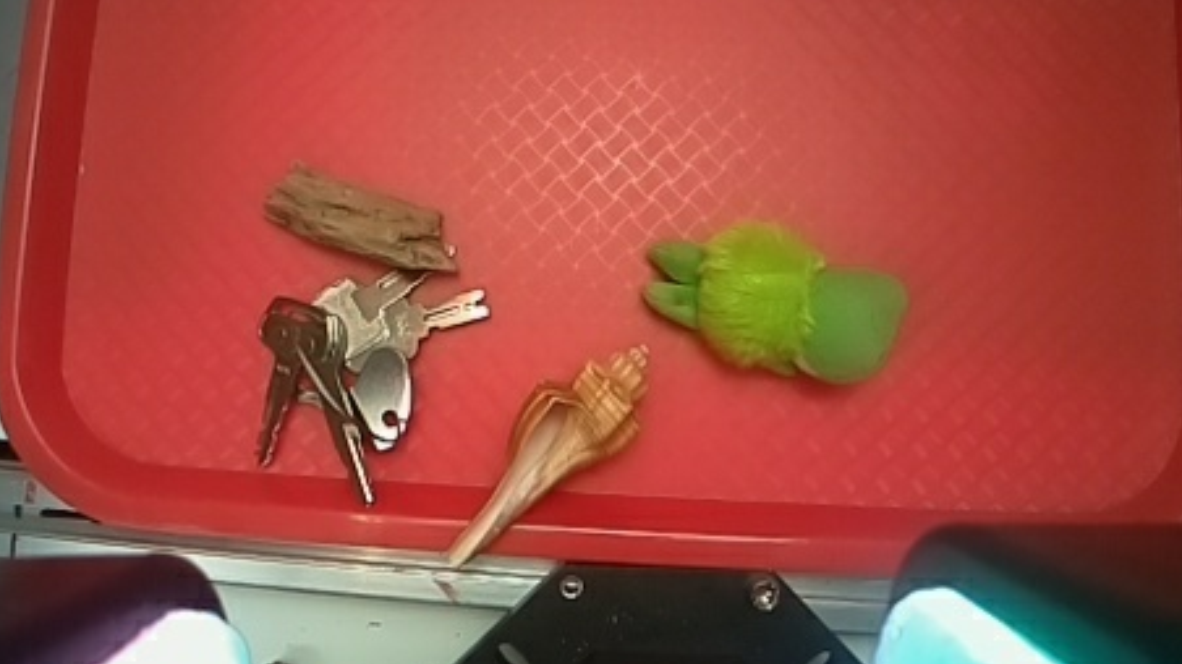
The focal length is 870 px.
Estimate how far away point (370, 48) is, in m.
0.297
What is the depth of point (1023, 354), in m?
0.280
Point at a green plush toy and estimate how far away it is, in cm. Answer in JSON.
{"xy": [759, 291], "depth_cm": 26.3}
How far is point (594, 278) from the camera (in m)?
0.287
